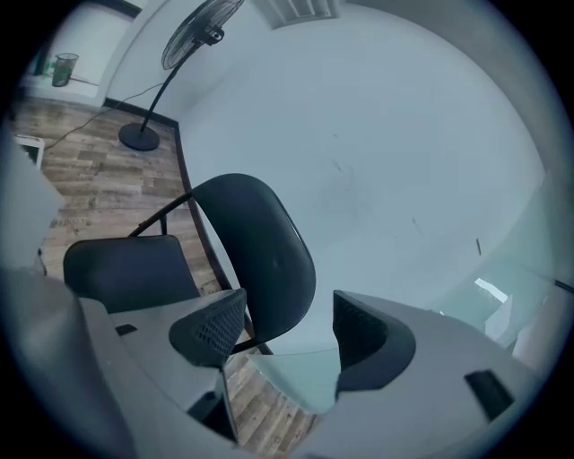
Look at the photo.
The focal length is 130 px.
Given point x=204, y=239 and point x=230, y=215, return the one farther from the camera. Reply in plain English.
I think point x=204, y=239.

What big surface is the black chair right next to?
The white wall

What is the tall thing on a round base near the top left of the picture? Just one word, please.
Fan

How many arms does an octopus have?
An octopus has eight arms.

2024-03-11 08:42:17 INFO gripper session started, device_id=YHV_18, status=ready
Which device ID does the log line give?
The device ID is YHV_18.

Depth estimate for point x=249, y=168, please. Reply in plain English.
I'd estimate 71.4 centimetres.

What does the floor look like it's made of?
It looks like wooden planks, or something made to look like them.

